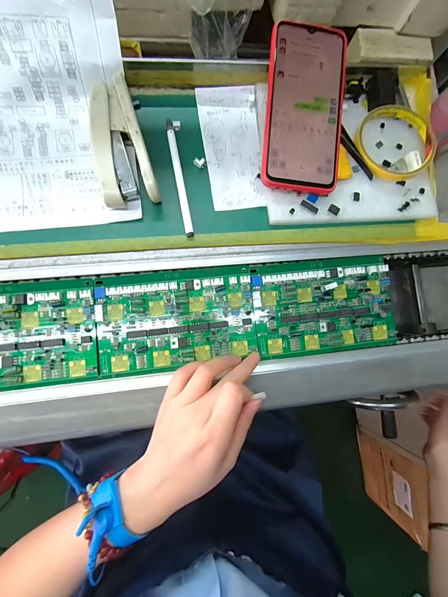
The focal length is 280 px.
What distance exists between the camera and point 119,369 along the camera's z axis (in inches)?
10.74

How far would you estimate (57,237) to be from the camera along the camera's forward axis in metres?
0.27

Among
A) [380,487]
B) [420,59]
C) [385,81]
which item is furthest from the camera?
[380,487]

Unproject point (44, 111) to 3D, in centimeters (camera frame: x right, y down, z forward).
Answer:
(-17.6, -18.5, 27.8)

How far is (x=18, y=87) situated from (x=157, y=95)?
0.13m

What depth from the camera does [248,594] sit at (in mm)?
206

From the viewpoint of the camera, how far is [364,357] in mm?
294

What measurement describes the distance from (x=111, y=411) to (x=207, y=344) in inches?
4.18

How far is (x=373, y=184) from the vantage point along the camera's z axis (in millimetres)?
306

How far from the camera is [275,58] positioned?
27.6 centimetres

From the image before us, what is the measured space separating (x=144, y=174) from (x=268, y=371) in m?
0.22

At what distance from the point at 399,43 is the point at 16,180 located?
52.7 centimetres

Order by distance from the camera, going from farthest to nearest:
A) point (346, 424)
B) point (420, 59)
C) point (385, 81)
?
1. point (346, 424)
2. point (420, 59)
3. point (385, 81)

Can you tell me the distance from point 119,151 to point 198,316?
0.17 m

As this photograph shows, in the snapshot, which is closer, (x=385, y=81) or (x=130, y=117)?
(x=130, y=117)

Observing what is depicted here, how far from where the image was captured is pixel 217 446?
0.21m

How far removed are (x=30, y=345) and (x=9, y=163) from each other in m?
0.17

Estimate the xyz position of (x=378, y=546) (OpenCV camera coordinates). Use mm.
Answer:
(494, 795, 907)

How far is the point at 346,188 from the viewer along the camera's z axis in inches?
11.88

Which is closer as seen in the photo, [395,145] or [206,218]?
[206,218]

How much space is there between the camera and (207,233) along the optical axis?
283 mm

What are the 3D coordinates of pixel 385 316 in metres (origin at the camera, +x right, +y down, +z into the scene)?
(0.178, 0.020, 0.311)

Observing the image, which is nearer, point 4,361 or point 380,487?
point 4,361
